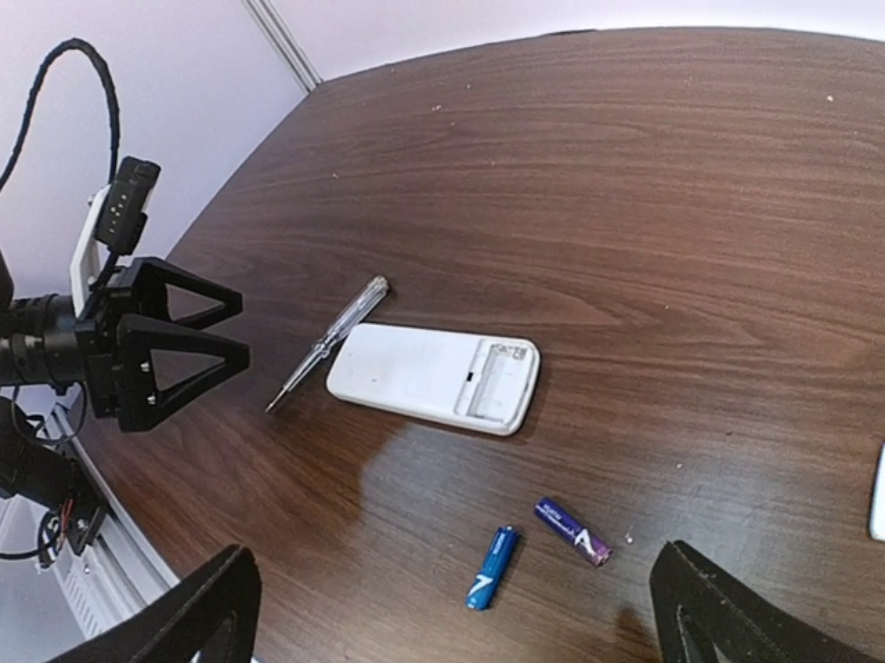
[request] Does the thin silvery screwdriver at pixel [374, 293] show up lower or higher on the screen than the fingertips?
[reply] higher
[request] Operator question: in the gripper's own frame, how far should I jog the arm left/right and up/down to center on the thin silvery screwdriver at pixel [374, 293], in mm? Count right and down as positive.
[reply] -58, 26
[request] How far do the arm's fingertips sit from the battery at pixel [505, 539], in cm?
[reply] 12.5
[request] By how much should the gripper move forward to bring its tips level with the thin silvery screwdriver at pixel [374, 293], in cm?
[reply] 26.0
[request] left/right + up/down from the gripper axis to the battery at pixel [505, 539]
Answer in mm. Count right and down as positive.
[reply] 24, 87
